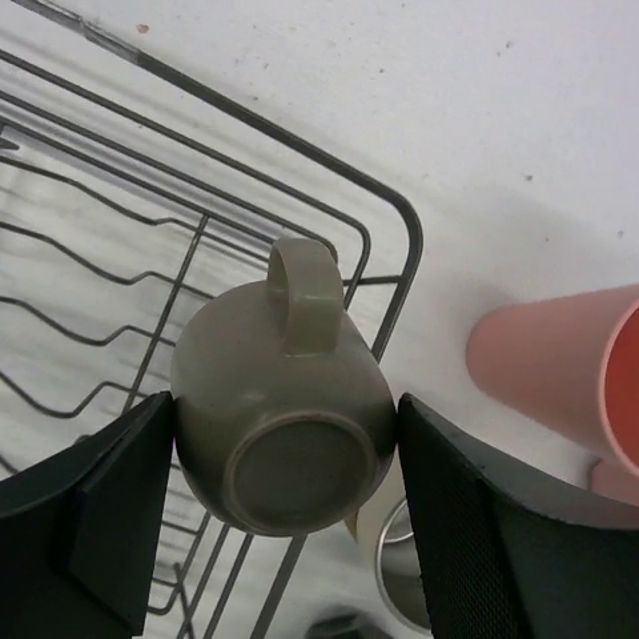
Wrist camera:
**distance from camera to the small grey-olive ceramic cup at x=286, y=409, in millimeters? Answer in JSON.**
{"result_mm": 119}

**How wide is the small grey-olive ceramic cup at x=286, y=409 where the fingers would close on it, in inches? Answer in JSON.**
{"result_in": 2.1}

